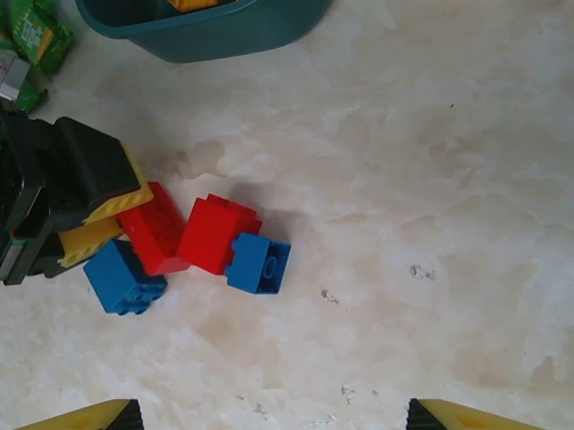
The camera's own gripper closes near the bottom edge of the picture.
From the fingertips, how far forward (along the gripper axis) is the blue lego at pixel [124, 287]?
17.7cm

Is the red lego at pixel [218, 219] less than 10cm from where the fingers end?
No

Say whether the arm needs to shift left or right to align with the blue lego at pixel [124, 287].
Left

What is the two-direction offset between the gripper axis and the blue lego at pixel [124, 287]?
Left 9.3cm and down 7.1cm

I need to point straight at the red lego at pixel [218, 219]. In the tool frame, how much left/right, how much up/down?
Left 3.1cm and down 2.4cm

